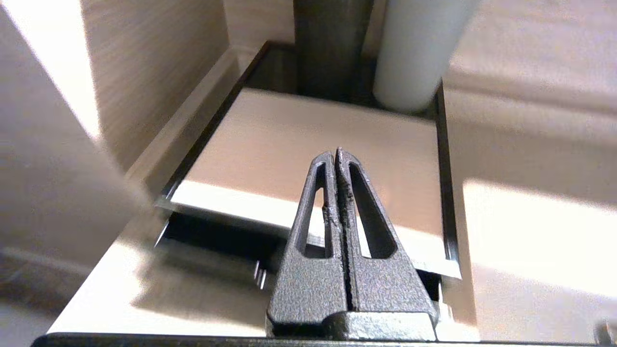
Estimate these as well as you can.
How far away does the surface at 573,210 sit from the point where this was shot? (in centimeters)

Roughly 31.2 cm.

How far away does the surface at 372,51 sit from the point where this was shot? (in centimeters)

Roughly 34.0 cm.

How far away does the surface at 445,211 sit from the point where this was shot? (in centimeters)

Roughly 23.1 cm.

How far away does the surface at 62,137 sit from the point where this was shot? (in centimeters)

Roughly 23.6 cm.

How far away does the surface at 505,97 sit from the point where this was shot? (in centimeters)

Roughly 37.3 cm.

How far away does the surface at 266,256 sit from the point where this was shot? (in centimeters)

Roughly 22.5 cm.

